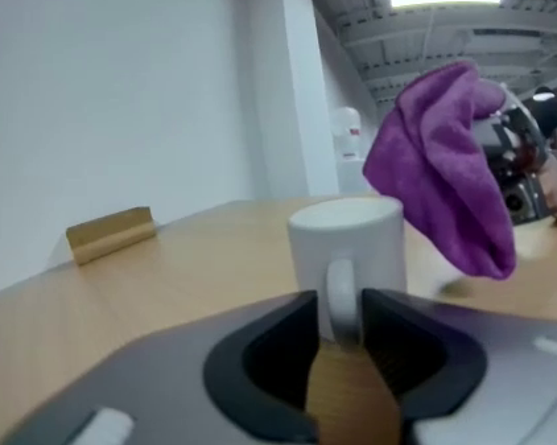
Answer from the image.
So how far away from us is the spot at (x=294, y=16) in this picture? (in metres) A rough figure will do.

0.84 m

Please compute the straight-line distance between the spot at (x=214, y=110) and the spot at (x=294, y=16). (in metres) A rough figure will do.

0.82 m

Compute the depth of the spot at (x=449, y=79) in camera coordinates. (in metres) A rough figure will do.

0.07 m

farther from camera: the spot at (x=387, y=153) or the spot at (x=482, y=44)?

The spot at (x=482, y=44)

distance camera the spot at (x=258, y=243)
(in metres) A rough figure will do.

0.37 m

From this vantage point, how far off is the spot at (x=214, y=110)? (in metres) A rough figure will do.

0.81 m

